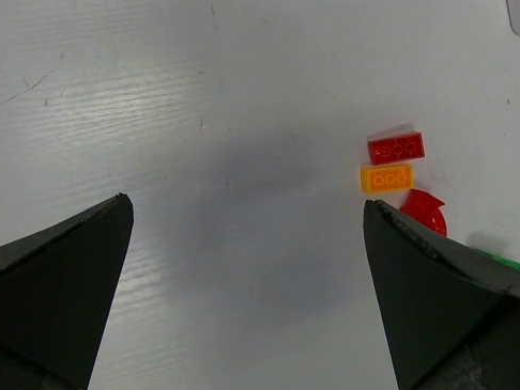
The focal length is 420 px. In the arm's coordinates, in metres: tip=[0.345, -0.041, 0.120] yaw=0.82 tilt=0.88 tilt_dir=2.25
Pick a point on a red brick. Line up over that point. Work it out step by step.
Red brick: pixel (397, 146)
Spot straight below the gripper: (222, 182)
Error right in the picture ≈ 0.111 m
Error up in the picture ≈ 0.024 m
Picture right, in the arm's axes = (cos(yaw), sin(yaw)) = (cos(0.82), sin(0.82)) = (0.682, 0.731)
Picture up, in the arm's axes = (-sin(yaw), cos(yaw)) = (-0.731, 0.682)
Move = error right × picture right + error up × picture up = 0.111 × (0.682, 0.731) + 0.024 × (-0.731, 0.682) = (0.058, 0.098) m
Goal = tip + move = (0.345, -0.041) + (0.058, 0.098) = (0.403, 0.057) m
Length of the move = √(0.058² + 0.098²) = 0.114 m
Lined up before the move (within 0.02 m)? 0.114 ≥ 0.02, so no
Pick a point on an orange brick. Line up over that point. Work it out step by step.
Orange brick: pixel (386, 178)
Spot straight below the gripper: (222, 182)
Error right in the picture ≈ 0.105 m
Error up in the picture ≈ 0.003 m
Picture right, in the arm's axes = (cos(yaw), sin(yaw)) = (cos(0.82), sin(0.82)) = (0.682, 0.731)
Picture up, in the arm's axes = (-sin(yaw), cos(yaw)) = (-0.731, 0.682)
Move = error right × picture right + error up × picture up = 0.105 × (0.682, 0.731) + 0.003 × (-0.731, 0.682) = (0.069, 0.079) m
Goal = tip + move = (0.345, -0.041) + (0.069, 0.079) = (0.414, 0.038) m
Length of the move = √(0.069² + 0.079²) = 0.105 m
Lined up before the move (within 0.02 m)? 0.105 ≥ 0.02, so no
